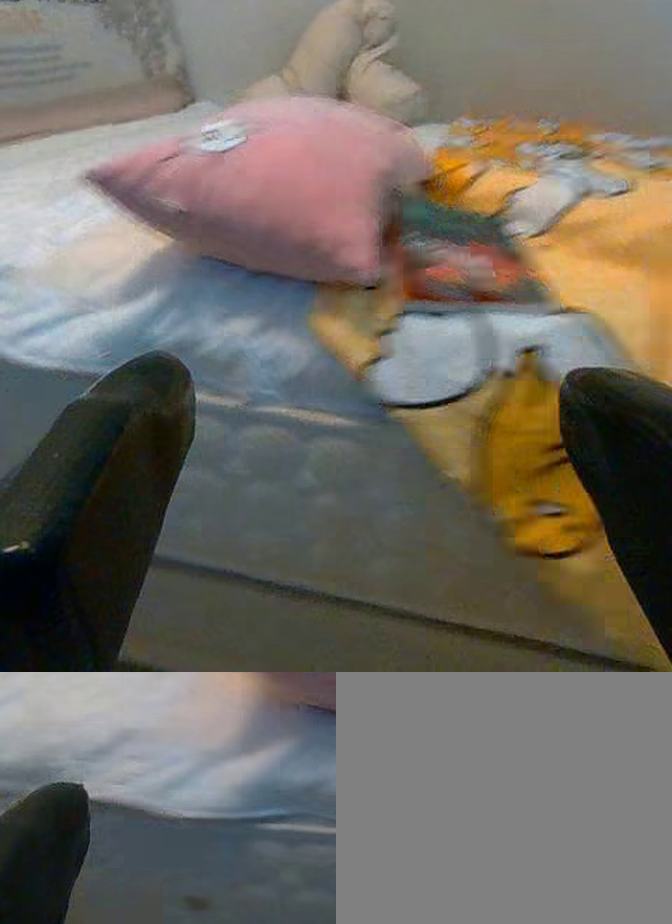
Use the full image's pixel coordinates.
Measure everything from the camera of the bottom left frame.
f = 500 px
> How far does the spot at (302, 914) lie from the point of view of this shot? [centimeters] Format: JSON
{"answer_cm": 59}
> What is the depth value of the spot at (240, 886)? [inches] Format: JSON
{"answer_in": 23}
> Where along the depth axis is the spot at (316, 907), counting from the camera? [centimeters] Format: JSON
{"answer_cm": 58}
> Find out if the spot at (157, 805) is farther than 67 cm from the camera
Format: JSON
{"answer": false}
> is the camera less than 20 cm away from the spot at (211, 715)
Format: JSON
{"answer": false}
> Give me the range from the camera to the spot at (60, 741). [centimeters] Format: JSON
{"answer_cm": 57}
